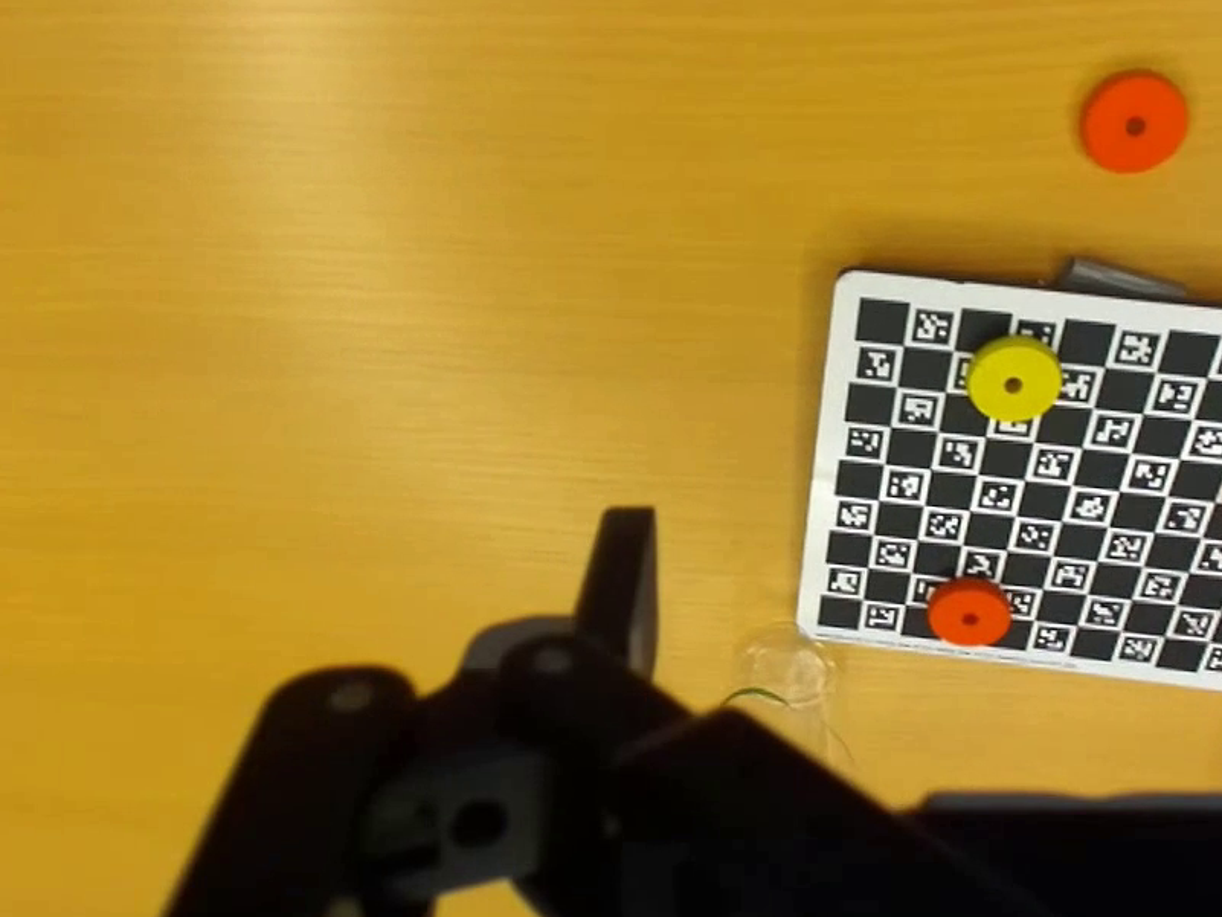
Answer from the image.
Determine whether the yellow disc @ (1012, 370) is wider than 70 millimetres. Write 1 for yes and 0 for no.
Answer: 0
What is the depth value of the yellow disc @ (1012, 370)? Answer in a sentence.
Answer: The range from the camera to the yellow disc @ (1012, 370) is 443 millimetres.
What's the camera's distance to the board @ (1067, 504)? Answer in a sentence.
Answer: Measured from the camera, the board @ (1067, 504) is 485 millimetres away.
Give an estimate of the distance between the board @ (1067, 504) and the yellow disc @ (1012, 370). Answer in a sentence.
Answer: The segment joining the board @ (1067, 504) and the yellow disc @ (1012, 370) has a length of 79 millimetres.
